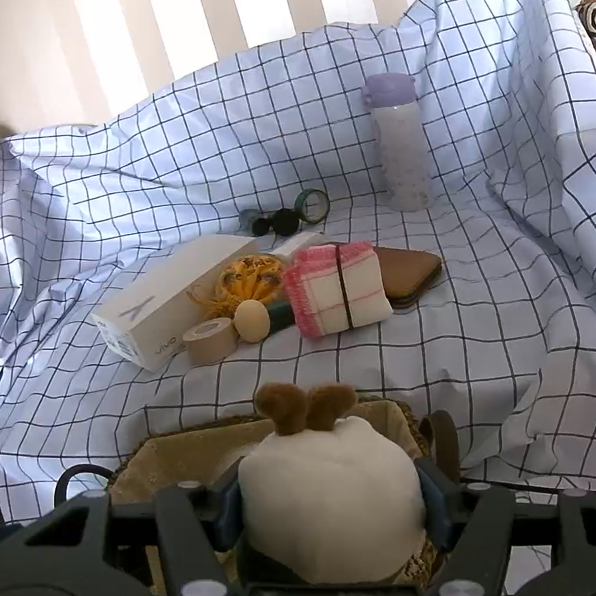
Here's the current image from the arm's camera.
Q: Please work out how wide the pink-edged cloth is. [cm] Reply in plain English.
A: Maybe 7.6 centimetres.
